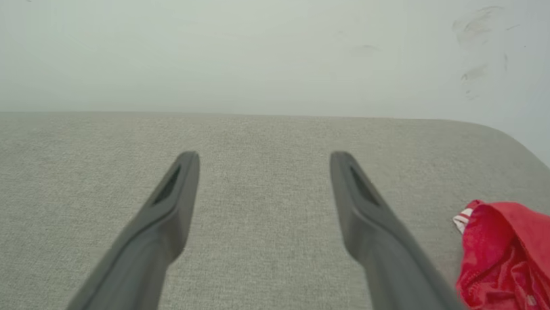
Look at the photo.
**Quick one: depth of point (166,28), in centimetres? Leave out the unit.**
62

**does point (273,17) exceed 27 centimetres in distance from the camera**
yes

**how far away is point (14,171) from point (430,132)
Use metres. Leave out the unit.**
0.55

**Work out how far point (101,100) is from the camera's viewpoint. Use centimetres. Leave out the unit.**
71

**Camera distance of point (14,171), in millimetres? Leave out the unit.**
388

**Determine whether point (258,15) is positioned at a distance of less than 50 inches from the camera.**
yes

